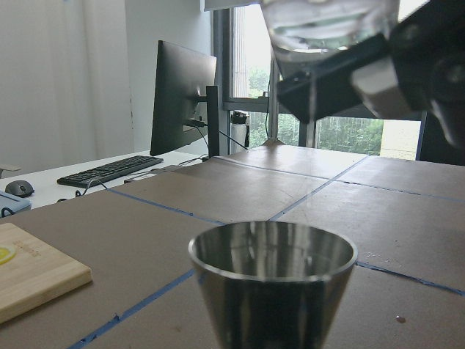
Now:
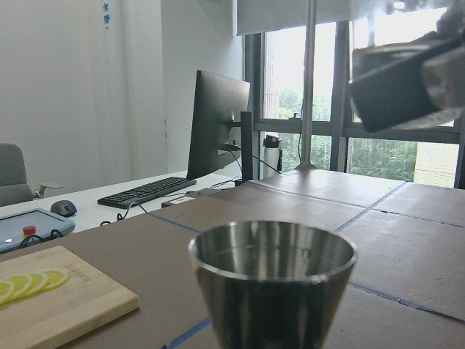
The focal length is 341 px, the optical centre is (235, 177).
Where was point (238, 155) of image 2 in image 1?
[205, 131]
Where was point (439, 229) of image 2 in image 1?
[398, 197]
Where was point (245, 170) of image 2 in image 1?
[211, 146]
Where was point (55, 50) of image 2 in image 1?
[8, 23]
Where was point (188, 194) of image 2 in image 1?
[152, 171]
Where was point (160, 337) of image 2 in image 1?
[113, 308]
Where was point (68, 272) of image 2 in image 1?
[16, 248]
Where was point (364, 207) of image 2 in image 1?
[328, 179]
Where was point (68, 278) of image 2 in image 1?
[15, 254]
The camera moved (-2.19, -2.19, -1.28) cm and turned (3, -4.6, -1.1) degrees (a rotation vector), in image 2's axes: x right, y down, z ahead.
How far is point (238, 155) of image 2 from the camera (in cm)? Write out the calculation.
In image 1: (205, 131)
Lens distortion: small
With the camera's turn undone = (205, 131) rotated by (-3, 4.6, 1.1) degrees = (233, 149)
Parallax in y = 149 − 155 = -6 px, too small to triangulate
Depth ≈ 132.3 cm
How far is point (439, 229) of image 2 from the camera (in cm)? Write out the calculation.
In image 1: (398, 197)
Lens distortion: small
With the camera's turn undone = (398, 197) rotated by (-3, 4.6, 1.1) degrees = (433, 220)
Parallax in y = 220 − 229 = -9 px, too small to triangulate
Depth ≈ 73.1 cm
